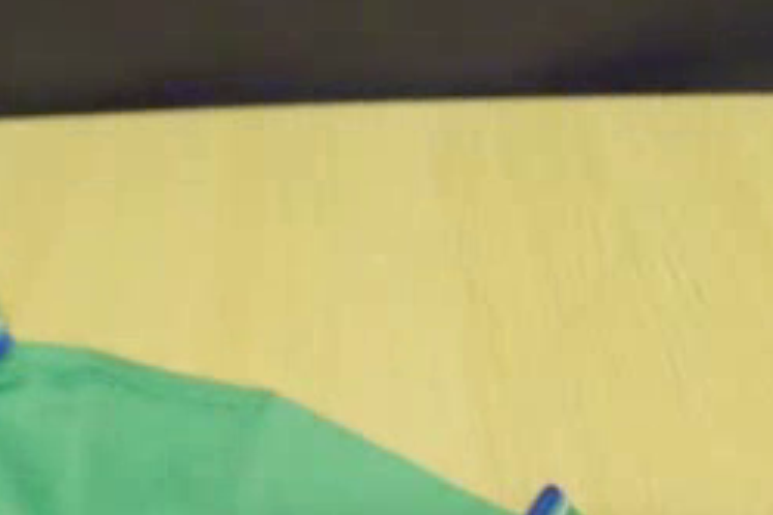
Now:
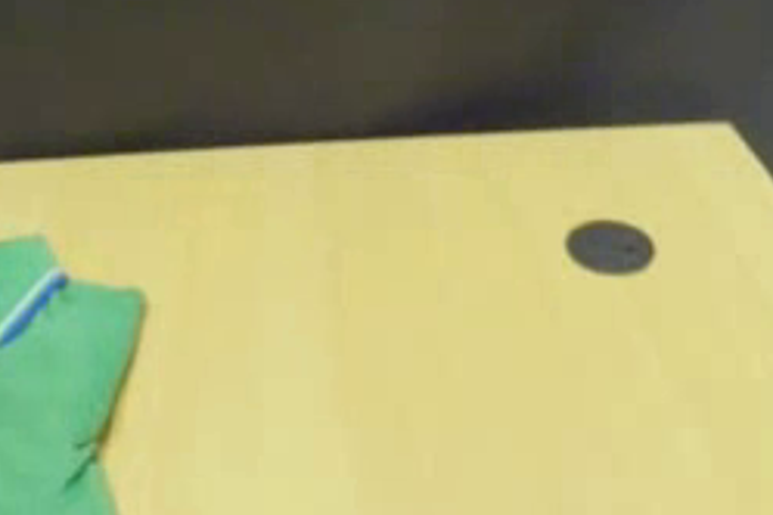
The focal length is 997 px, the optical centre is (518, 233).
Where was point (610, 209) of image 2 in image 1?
out of view
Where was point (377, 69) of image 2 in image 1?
out of view
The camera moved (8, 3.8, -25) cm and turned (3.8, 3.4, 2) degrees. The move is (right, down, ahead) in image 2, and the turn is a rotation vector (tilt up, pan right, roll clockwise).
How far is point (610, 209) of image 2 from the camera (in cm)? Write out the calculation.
Match in image 1: out of view, so can't triangulate
Depth by eye ≈ 64.6 cm
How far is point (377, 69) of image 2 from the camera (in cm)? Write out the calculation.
Match in image 1: out of view, so can't triangulate
Depth by eye ≈ 66.9 cm
